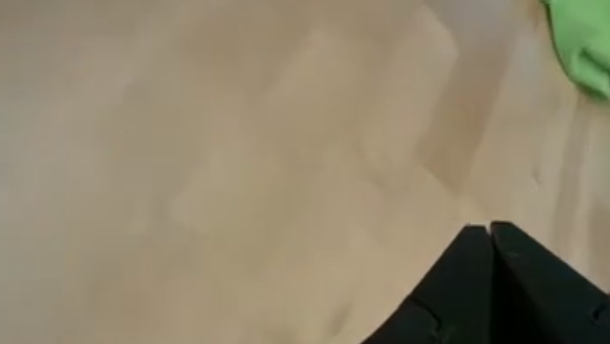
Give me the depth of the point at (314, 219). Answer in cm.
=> approximately 32.2 cm
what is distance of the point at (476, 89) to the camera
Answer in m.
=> approximately 0.461 m
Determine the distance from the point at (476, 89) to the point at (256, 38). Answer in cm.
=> approximately 20.5 cm
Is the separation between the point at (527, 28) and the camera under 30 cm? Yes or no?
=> no
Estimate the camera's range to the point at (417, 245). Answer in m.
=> approximately 0.361 m
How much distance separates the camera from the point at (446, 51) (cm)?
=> approximately 45.4 cm
